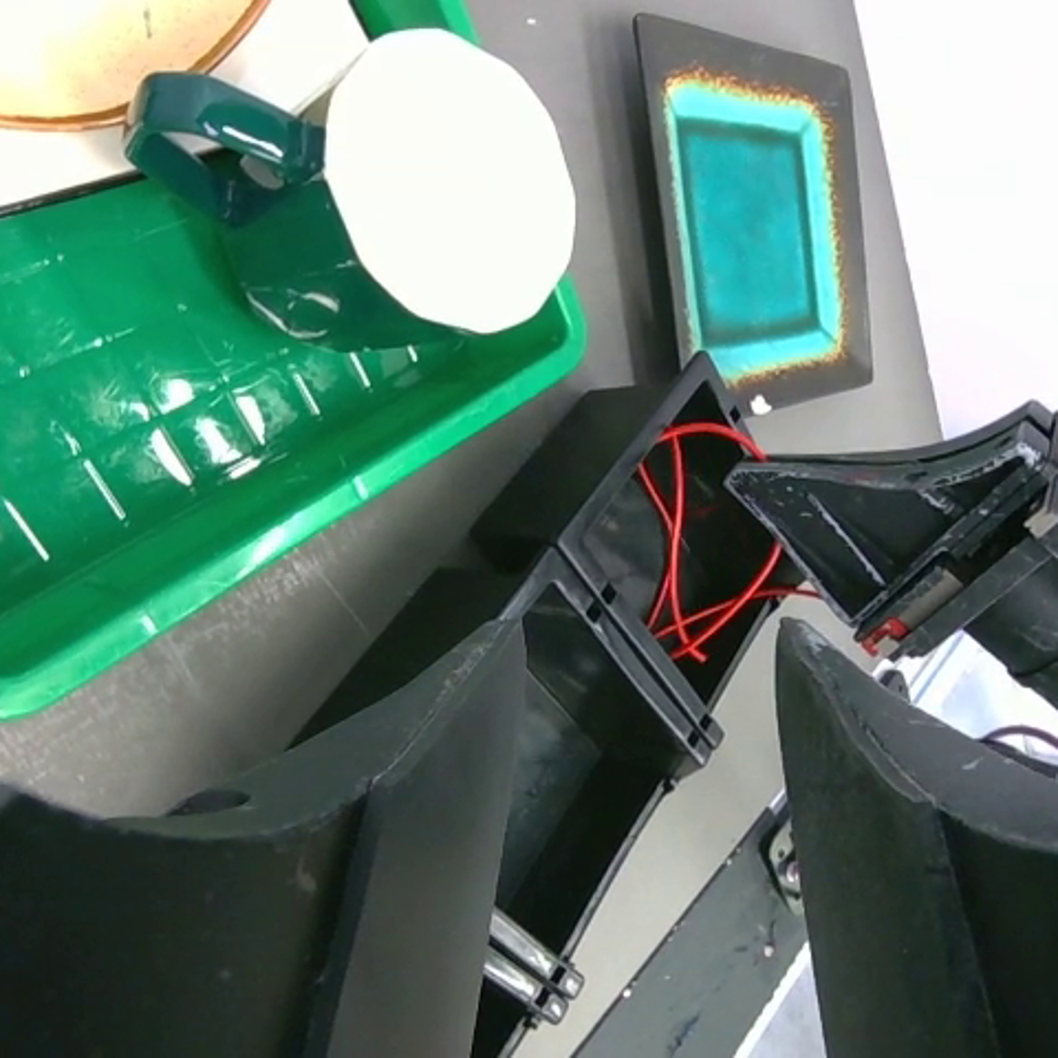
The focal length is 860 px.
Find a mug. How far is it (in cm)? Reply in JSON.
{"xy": [400, 214], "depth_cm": 23.2}
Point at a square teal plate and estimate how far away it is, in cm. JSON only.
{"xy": [748, 120], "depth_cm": 50.4}
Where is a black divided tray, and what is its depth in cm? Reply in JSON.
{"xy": [576, 501], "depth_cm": 34.7}
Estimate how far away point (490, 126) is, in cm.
25.2
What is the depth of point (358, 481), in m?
0.285
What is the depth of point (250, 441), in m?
0.317
